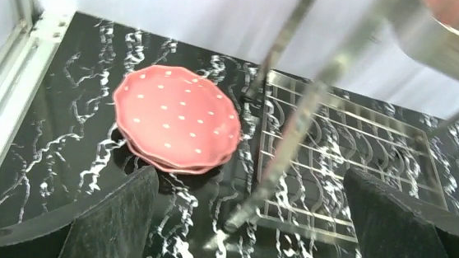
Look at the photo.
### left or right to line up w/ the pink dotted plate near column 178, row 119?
Compared with the jaws, the pink dotted plate near column 178, row 119 is off to the left.

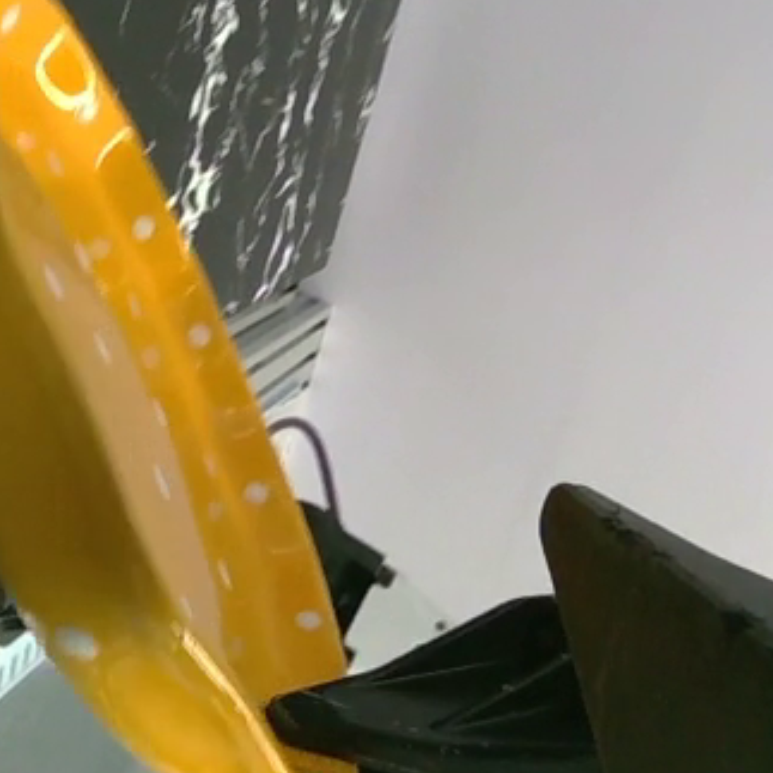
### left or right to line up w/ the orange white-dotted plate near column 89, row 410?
Compared with the jaws, the orange white-dotted plate near column 89, row 410 is off to the left.

